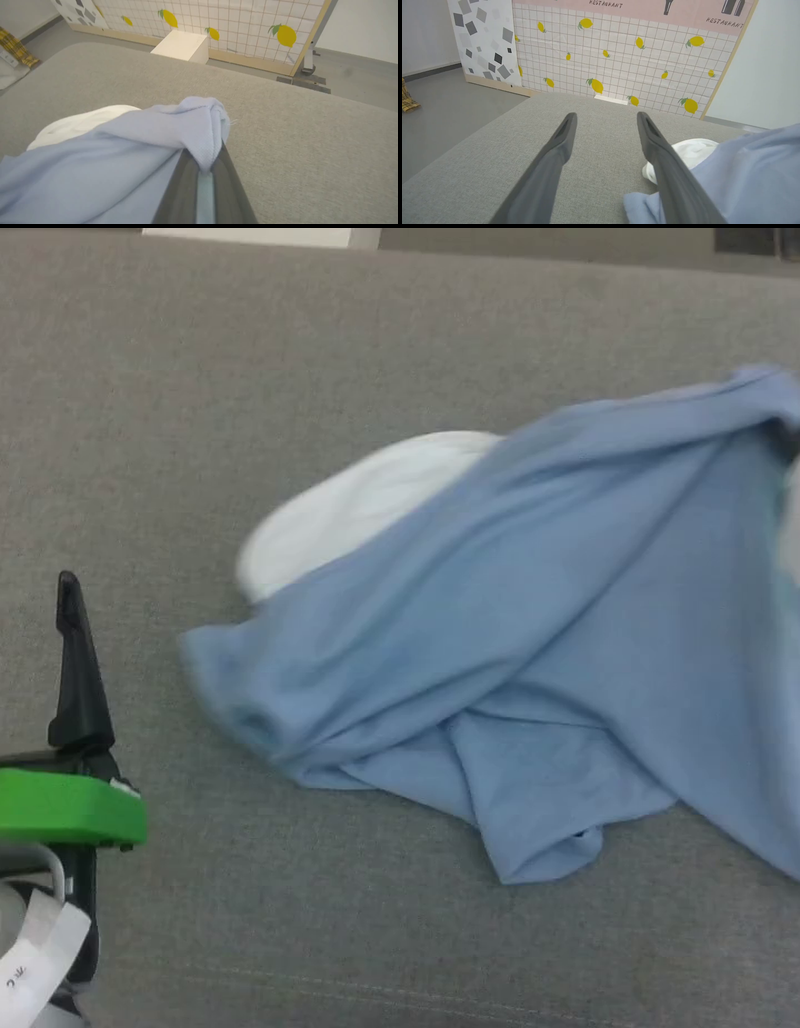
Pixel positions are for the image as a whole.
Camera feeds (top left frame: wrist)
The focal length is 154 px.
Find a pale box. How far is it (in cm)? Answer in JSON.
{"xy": [182, 46], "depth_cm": 78.0}
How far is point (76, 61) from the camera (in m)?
0.40
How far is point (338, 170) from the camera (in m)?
0.20
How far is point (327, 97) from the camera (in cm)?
27.8
